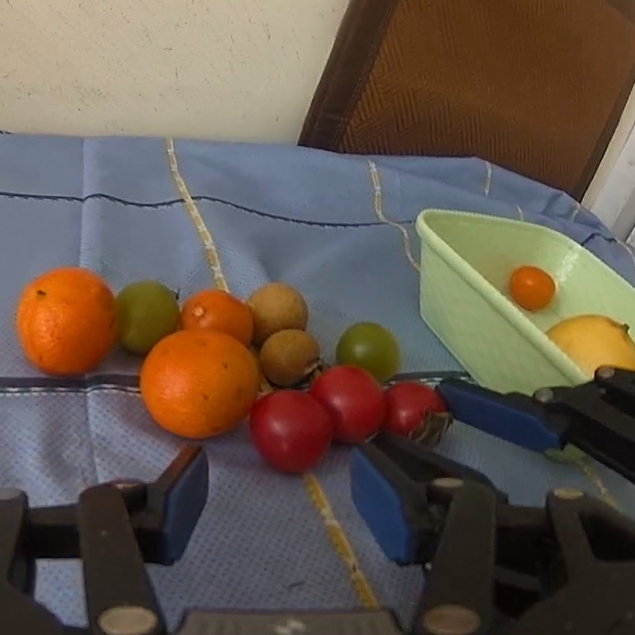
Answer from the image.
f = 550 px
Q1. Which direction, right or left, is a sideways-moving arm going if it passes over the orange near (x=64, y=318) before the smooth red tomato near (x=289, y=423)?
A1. right

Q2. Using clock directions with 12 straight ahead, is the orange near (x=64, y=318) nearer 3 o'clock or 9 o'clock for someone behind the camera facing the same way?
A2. 9 o'clock

